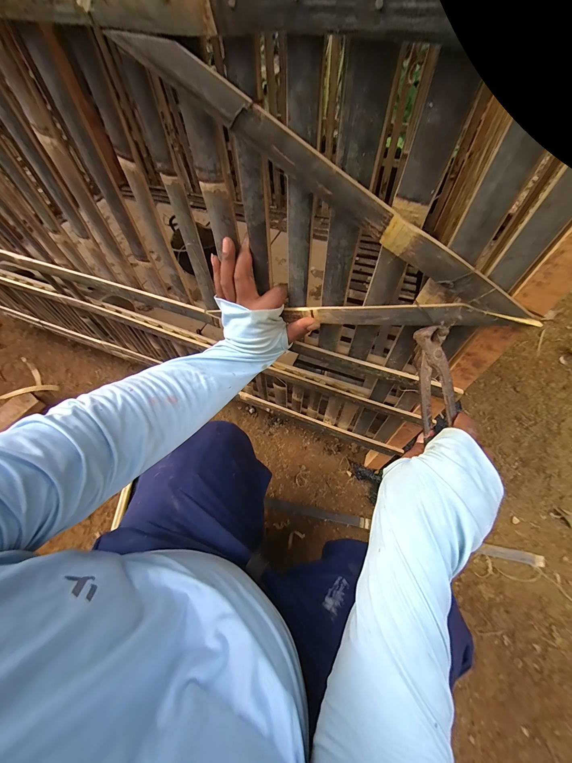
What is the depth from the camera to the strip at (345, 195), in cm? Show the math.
Opposite edges: (137, 34), (519, 321)
True span across the view ≈ 49.0 cm
Apparent span = √((519 − 137)² + (321 − 34)²) = 478 px
Focal length ≈ 270 px
Distance from the camera = focal length × true span ÷ apparent span = 270 × 49.0 ÷ 478 = 27.7 cm
